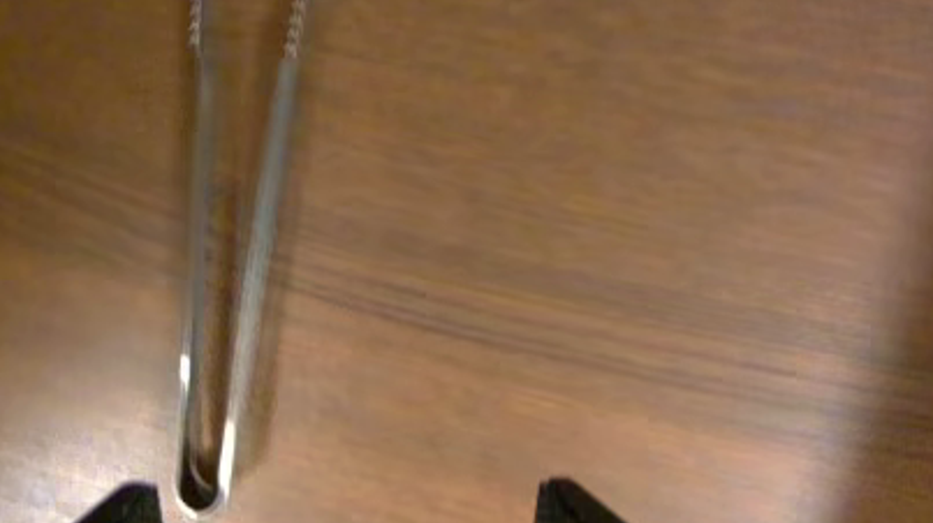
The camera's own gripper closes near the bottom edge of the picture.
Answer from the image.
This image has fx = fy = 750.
> If the gripper were to line up with the thin metal utensil near [200, 491], would it shift left or right?
(1) right (2) left
2
> Is the gripper going to be short of the thin metal utensil near [200, 491] even after moving 360mm in the direction it points?
(1) Yes (2) No
2
